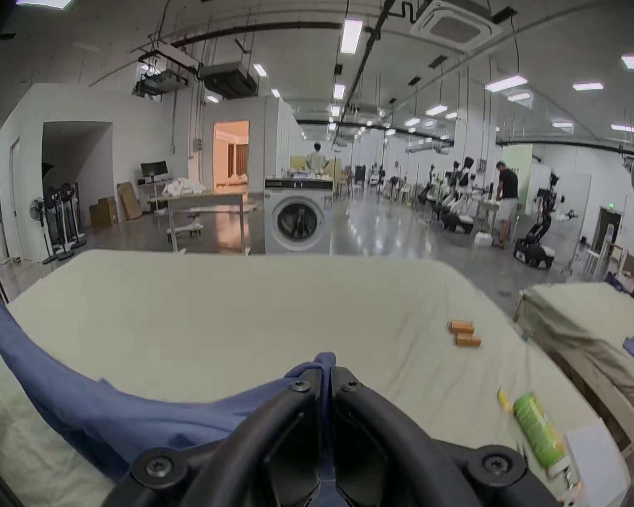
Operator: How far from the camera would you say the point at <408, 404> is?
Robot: 0.331 meters
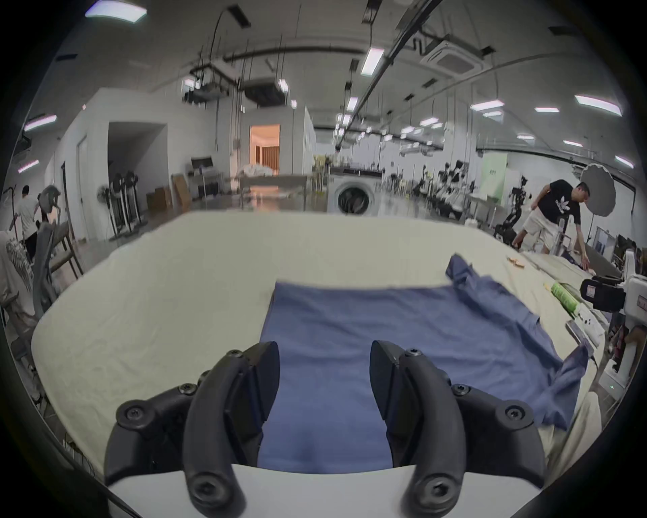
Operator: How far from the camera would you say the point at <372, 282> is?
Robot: 0.453 meters
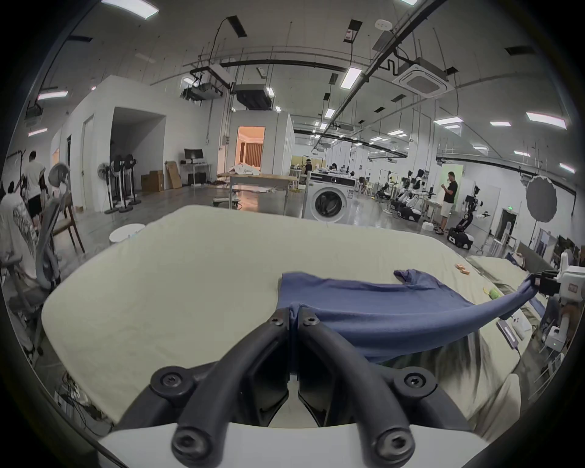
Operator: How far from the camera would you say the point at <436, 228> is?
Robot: 3.867 meters
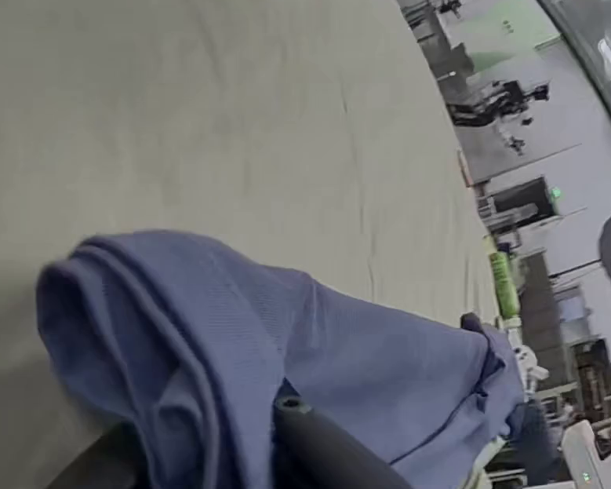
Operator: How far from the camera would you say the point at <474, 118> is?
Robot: 4.430 meters
